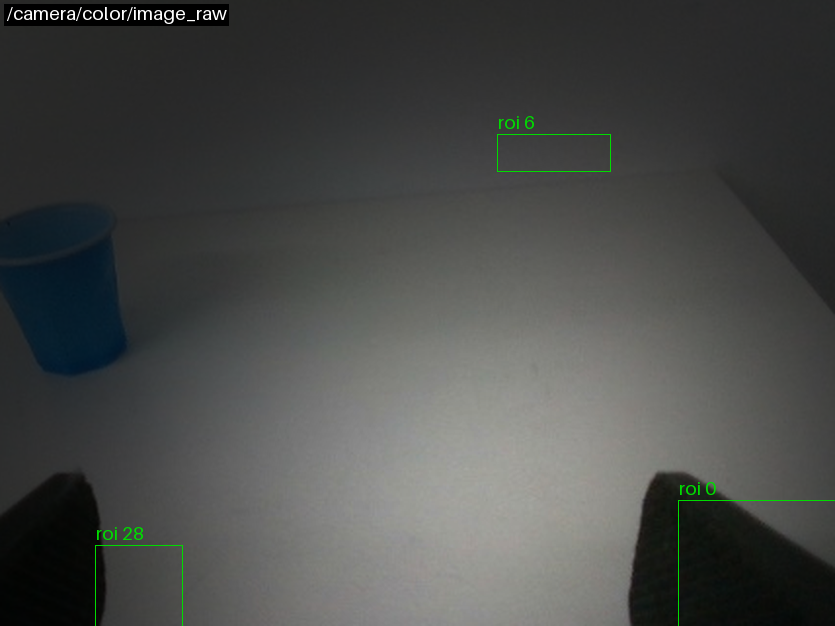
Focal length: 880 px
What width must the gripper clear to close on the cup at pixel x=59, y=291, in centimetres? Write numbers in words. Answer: Six centimetres
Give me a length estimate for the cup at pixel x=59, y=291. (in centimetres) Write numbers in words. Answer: Nine centimetres
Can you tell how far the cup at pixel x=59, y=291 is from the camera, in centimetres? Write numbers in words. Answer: Forty-four centimetres
